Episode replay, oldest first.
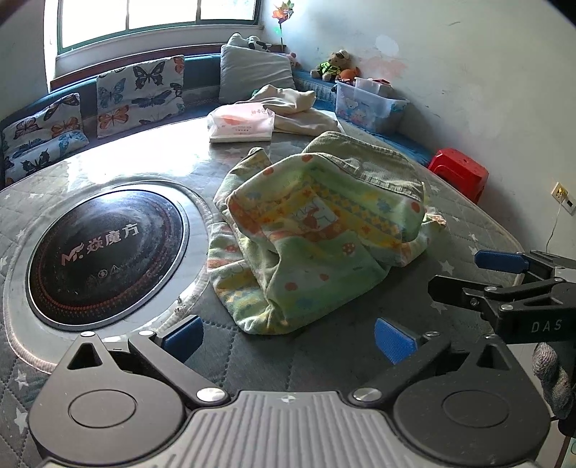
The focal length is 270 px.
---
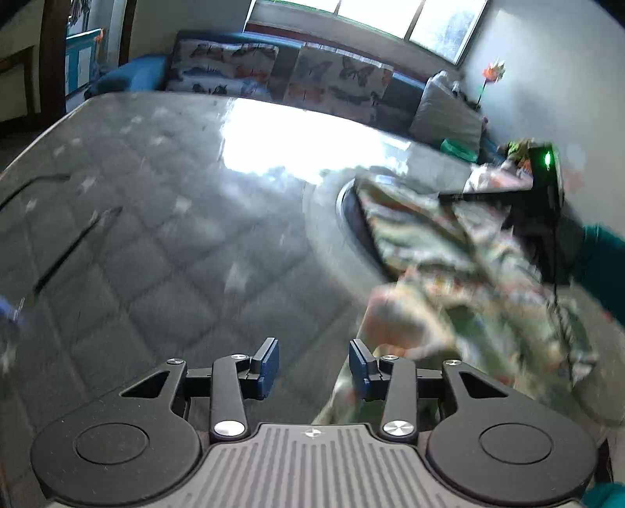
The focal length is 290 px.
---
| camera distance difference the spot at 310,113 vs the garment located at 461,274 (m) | 0.205 |
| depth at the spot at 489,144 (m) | 1.801 |
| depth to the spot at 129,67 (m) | 0.920 |
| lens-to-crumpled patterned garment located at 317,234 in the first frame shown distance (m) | 0.212 |
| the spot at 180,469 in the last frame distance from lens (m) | 0.042 |
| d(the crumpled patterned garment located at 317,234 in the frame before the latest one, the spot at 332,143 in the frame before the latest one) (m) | 0.099 |
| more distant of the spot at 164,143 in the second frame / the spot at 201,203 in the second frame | spot at 164,143 in the second frame |
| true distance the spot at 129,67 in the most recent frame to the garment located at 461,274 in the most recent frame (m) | 1.614 |
